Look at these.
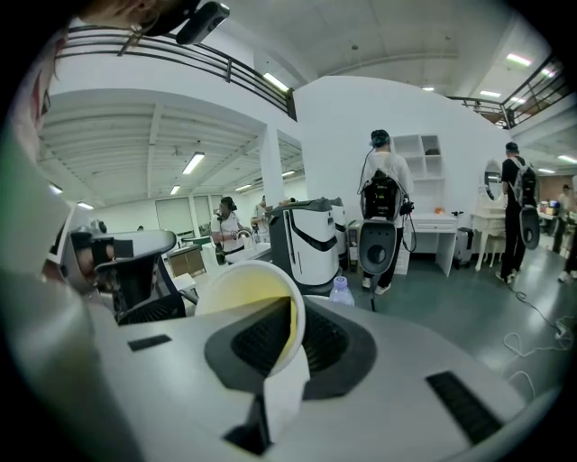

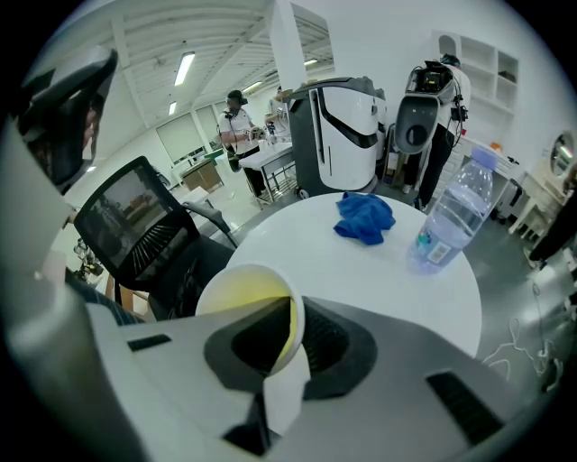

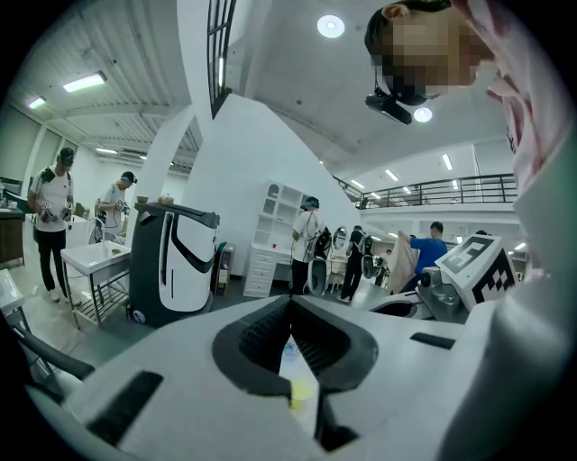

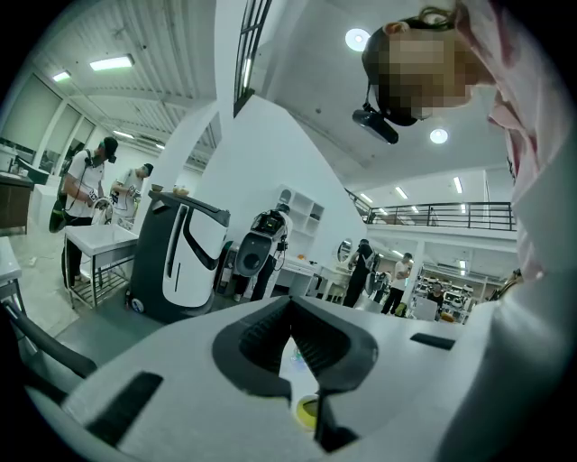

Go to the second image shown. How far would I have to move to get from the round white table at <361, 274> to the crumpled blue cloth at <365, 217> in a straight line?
0.10 m.
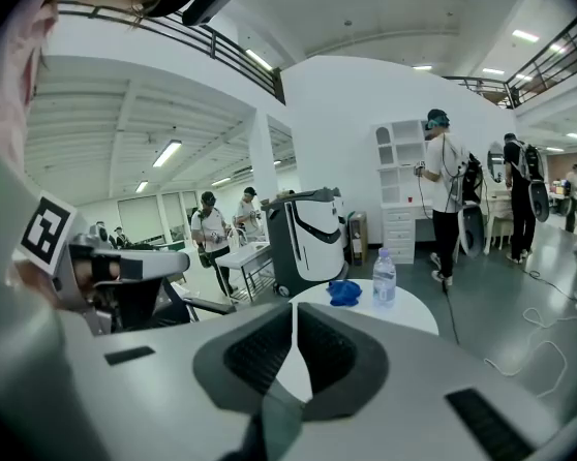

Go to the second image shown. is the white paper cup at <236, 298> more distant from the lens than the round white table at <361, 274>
No.
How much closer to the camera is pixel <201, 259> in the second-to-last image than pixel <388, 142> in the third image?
3.35 m.
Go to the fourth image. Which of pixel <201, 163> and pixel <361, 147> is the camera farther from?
Pixel <361, 147>.
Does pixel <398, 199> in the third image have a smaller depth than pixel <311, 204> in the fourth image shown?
No.
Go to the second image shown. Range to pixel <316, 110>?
0.74 m.
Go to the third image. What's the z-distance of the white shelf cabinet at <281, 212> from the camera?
2.35 m.
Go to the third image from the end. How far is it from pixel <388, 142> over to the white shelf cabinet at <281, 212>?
5.68 m.
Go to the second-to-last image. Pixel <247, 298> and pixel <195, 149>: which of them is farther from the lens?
Pixel <195, 149>.
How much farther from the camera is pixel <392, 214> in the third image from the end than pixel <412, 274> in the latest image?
2.56 m.
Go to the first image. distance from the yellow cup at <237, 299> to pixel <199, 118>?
2.53 m.
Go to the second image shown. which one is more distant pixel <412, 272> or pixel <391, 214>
Pixel <391, 214>.
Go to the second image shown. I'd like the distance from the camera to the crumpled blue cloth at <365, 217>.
0.22 m.
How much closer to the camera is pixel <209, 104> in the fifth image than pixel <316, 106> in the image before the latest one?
2.15 m.
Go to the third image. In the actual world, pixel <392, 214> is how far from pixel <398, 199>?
0.96 m.
